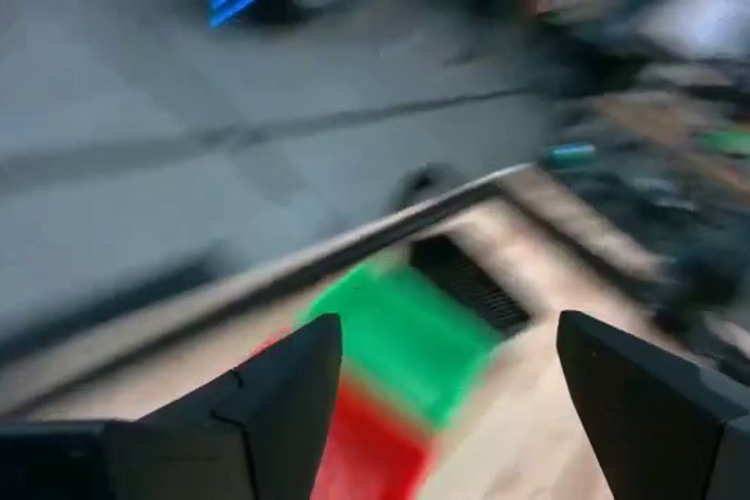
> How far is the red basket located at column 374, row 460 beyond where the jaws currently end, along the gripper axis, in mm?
172 mm
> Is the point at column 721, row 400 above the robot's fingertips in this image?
no
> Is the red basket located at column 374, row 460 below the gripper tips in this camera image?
yes
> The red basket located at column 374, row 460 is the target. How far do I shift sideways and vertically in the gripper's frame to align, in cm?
3.7 cm left, then 20.9 cm down
